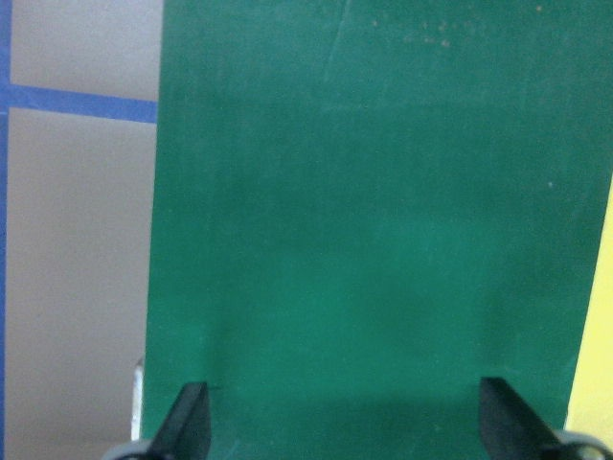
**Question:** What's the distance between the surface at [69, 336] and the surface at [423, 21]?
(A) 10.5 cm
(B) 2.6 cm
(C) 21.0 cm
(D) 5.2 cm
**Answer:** (C) 21.0 cm

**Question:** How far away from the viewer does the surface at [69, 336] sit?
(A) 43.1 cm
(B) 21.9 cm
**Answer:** (B) 21.9 cm

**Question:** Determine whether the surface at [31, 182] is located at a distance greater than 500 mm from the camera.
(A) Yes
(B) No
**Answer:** (B) No

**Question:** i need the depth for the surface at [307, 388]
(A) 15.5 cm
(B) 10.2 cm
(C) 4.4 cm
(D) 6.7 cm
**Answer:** (A) 15.5 cm

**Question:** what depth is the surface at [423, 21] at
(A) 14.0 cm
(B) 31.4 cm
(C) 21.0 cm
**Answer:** (A) 14.0 cm

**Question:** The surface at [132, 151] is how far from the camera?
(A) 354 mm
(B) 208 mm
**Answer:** (B) 208 mm

